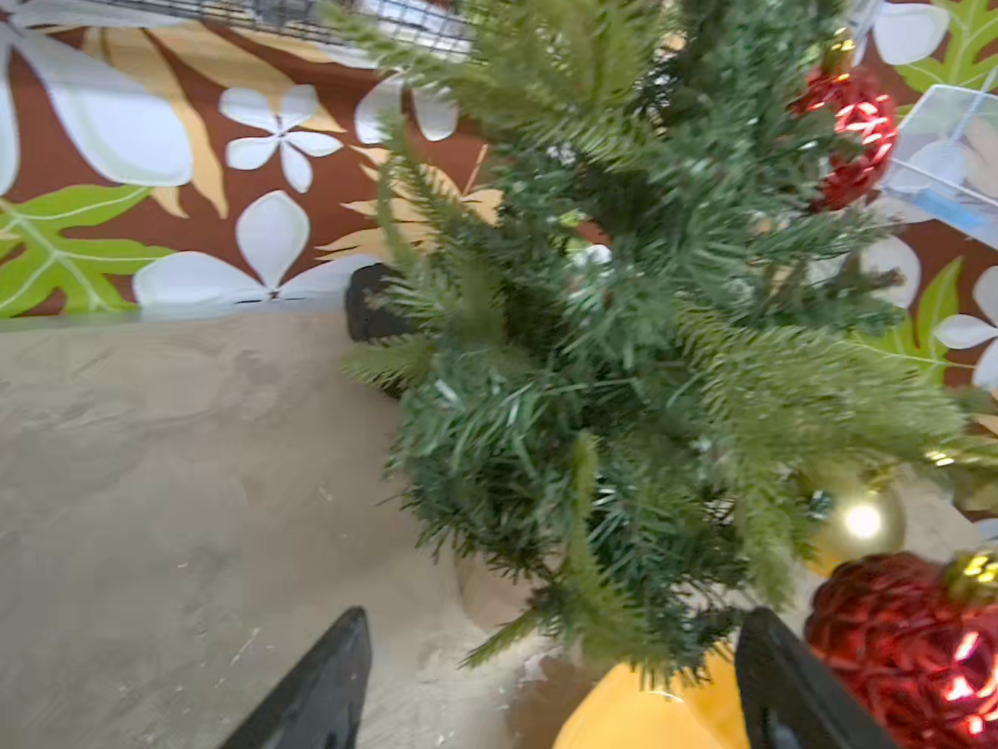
move to the red bauble at pixel (x=942, y=668) in tool frame (centimeters): right: 9.6, then down: 3.6, then forward: 1.8
